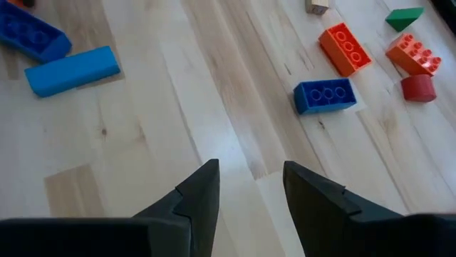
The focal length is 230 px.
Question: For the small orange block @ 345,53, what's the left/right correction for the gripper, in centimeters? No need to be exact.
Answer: Close to 13 centimeters to the right.

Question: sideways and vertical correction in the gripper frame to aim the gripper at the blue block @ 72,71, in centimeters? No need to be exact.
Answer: Go 16 centimeters to the left and 3 centimeters up.

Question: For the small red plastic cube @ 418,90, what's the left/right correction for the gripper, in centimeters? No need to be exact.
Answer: Close to 23 centimeters to the right.

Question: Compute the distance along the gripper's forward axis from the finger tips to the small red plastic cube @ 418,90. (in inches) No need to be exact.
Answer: Approximately 8 inches.

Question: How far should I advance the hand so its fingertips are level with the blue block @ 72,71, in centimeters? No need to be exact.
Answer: Close to 12 centimeters.

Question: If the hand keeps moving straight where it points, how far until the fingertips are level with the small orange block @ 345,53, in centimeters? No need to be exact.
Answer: About 21 centimeters along the axis.

